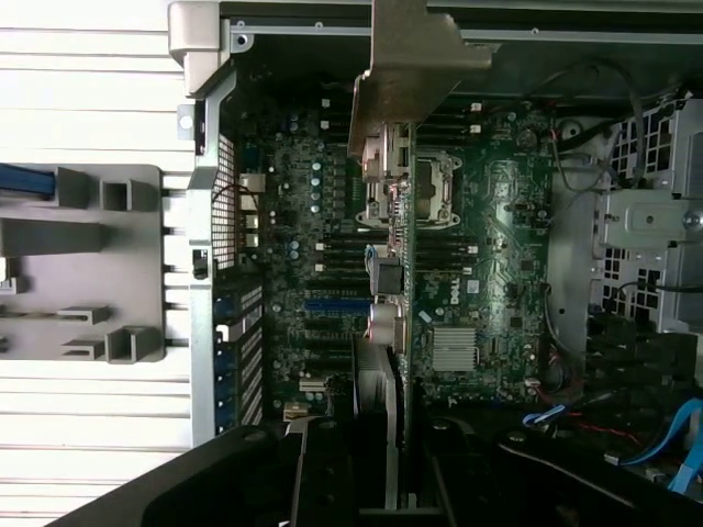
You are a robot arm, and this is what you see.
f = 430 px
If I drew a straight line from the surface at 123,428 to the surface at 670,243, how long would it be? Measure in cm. 56.2
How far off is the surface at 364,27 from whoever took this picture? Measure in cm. 27.5
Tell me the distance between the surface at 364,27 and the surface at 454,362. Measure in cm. 31.4
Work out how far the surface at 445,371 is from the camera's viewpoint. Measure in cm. 44.3
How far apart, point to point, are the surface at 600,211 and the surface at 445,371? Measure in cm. 20.8
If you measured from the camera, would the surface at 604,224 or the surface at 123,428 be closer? surface at 604,224
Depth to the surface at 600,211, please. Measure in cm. 35.9
